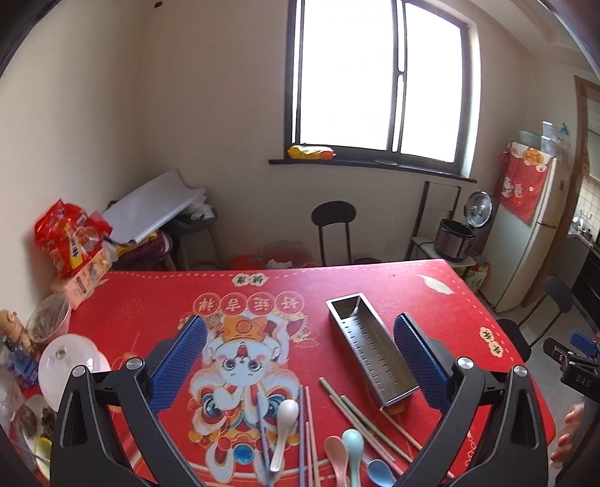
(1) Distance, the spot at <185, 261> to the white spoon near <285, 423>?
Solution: Around 104.1 centimeters, point to point.
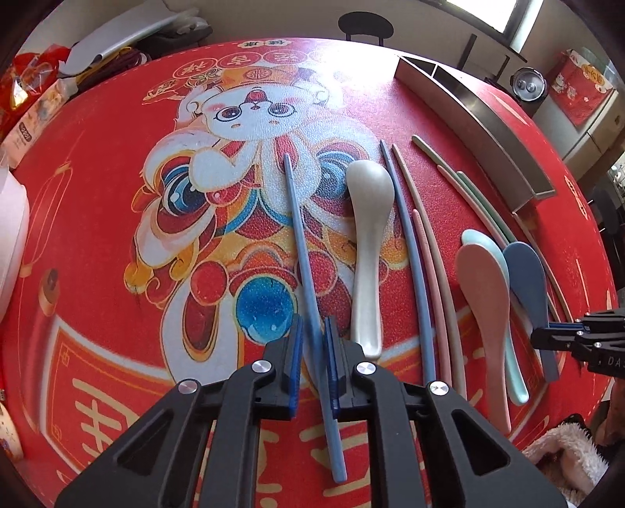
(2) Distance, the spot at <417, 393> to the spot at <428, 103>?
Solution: Around 33.2 centimeters, point to point.
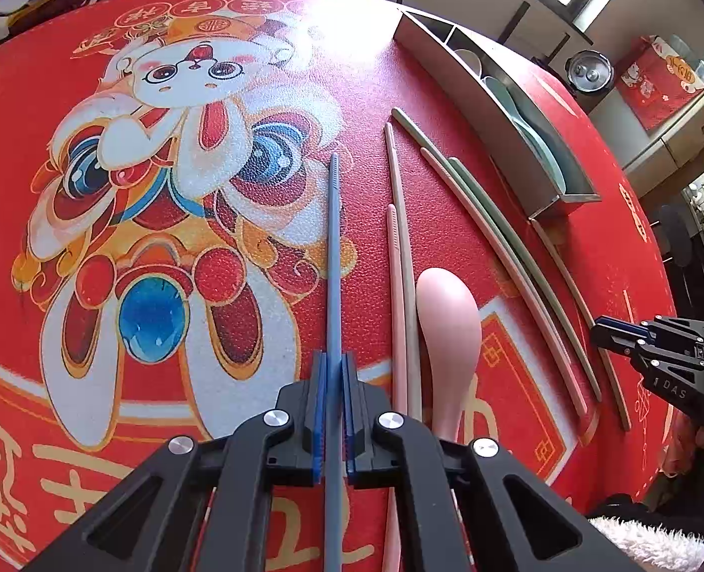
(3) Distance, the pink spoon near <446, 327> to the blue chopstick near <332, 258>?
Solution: Around 6.3 centimeters, point to point.
